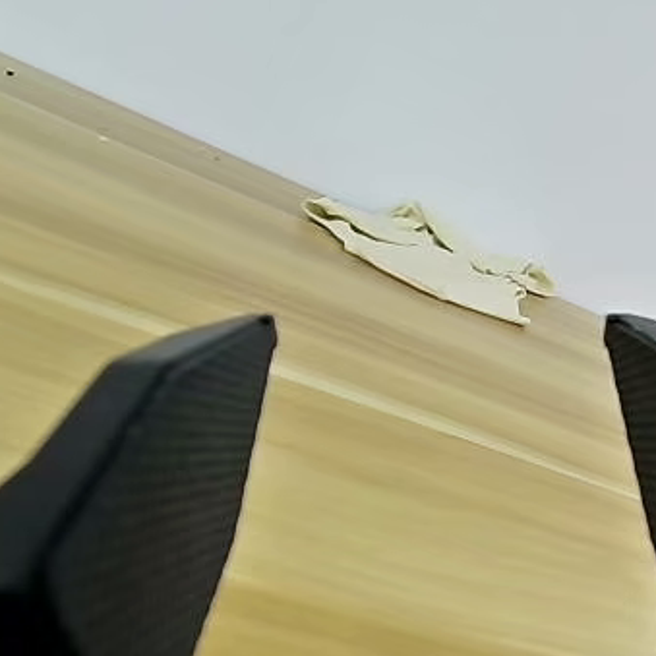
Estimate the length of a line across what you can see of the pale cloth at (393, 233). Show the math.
Actual size ~ 22.1 cm
Edge pixels: (322, 197), (522, 299)
Size in pixels = sqrt((522 - 322)**2 + (299 - 197)**2) = 225 px
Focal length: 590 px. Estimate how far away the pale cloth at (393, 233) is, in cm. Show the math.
Distance = focal length * actual size / size in pixels = 590 * 22.1 / 225 = 58.0 cm
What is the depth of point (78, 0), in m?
0.522
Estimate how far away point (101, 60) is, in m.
0.545
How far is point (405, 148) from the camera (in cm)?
60.0
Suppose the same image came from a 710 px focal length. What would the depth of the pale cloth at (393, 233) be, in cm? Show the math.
Distance = focal length * actual size / size in pixels = 710 * 22.1 / 225 = 69.7 cm
